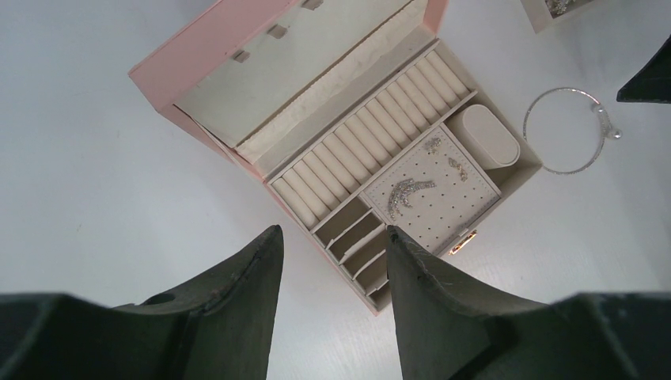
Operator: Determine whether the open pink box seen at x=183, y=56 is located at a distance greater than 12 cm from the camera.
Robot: yep
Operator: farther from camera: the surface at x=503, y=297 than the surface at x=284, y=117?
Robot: nope
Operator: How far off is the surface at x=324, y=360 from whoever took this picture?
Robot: Somewhere near 40.4 cm.
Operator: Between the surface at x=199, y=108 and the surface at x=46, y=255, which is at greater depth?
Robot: It would be the surface at x=46, y=255.
